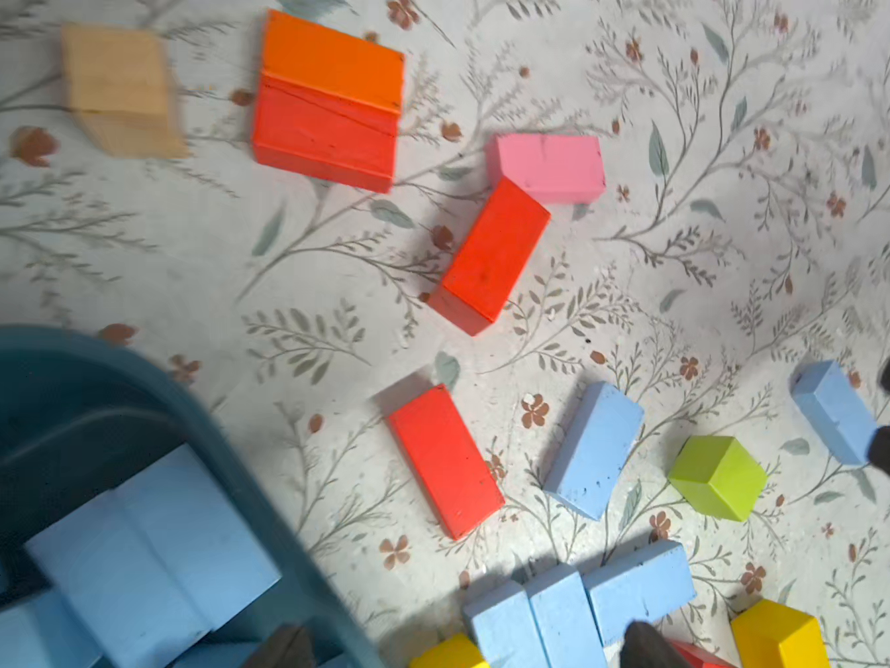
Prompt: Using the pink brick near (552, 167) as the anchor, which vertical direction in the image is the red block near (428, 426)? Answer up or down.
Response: down

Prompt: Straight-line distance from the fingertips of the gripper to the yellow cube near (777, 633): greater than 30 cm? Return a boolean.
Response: false

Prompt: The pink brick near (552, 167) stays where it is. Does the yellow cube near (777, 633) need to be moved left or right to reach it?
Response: left

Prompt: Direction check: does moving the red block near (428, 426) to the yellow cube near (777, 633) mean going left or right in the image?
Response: right

